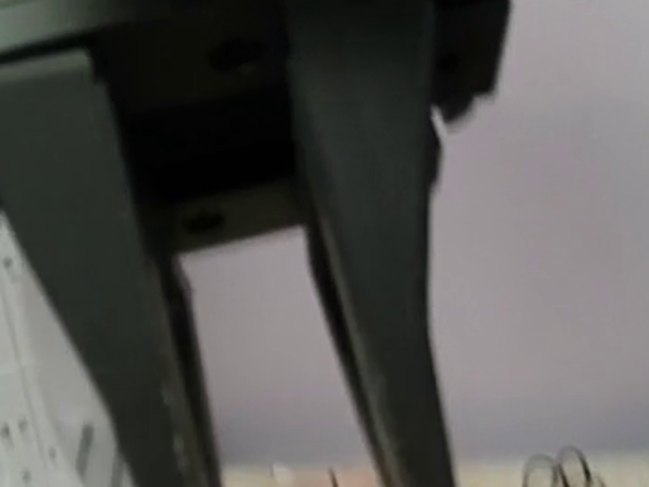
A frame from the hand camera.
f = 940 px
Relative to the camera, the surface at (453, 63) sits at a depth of 15.7 cm.
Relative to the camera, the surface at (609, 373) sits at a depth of 77.0 cm.
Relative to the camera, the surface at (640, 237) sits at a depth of 70.1 cm.
